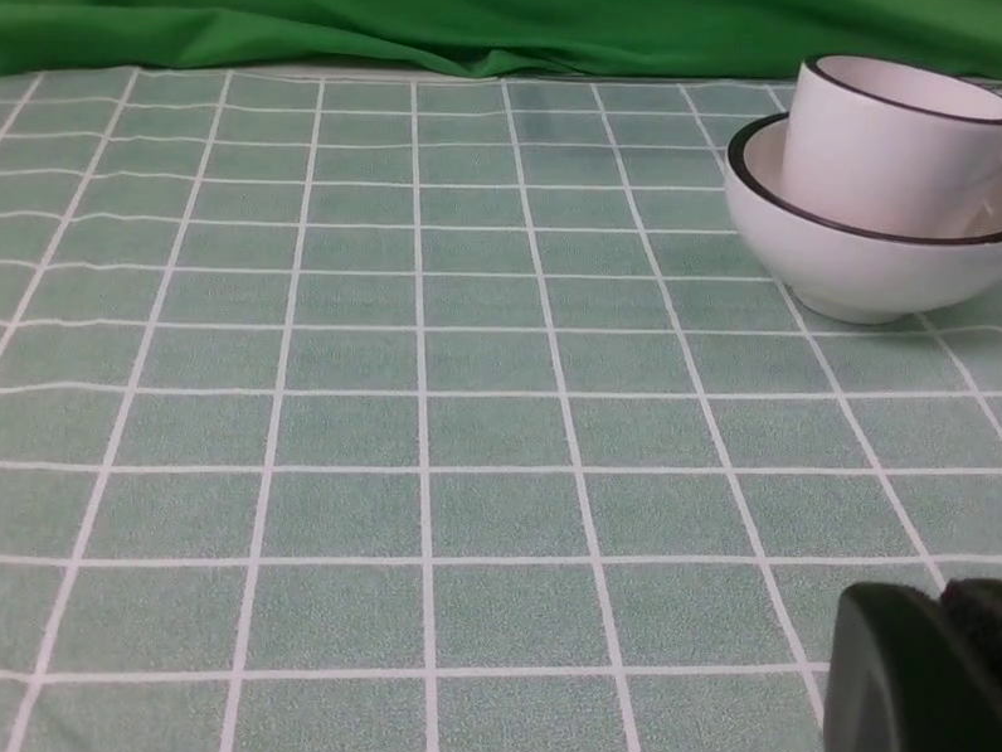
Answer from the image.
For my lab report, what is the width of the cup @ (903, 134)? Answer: 71 millimetres.
